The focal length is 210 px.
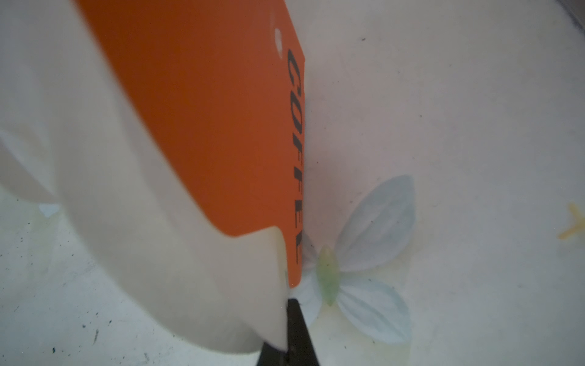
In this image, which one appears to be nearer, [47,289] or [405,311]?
[405,311]

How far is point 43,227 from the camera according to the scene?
7.15 inches

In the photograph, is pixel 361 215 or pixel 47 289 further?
pixel 47 289

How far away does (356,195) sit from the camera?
0.401 feet

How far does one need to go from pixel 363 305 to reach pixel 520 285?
0.077 metres

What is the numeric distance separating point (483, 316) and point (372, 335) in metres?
0.056

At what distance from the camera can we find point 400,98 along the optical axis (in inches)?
4.71

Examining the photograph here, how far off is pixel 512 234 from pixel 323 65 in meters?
0.136

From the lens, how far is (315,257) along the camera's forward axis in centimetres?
12.6

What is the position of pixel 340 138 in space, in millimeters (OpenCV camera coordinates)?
(33, -32, 126)

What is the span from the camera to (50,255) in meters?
0.178

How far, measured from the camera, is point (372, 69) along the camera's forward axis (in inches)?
4.88

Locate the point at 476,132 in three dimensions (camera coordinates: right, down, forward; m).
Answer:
(0.103, -0.031, 0.110)

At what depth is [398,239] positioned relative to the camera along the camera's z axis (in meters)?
0.116

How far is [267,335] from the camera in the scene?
6.9 cm

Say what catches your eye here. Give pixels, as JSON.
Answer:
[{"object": "coffee filter", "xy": [142, 241]}]

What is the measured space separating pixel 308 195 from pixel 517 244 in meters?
0.109

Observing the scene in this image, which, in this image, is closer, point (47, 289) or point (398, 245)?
point (398, 245)
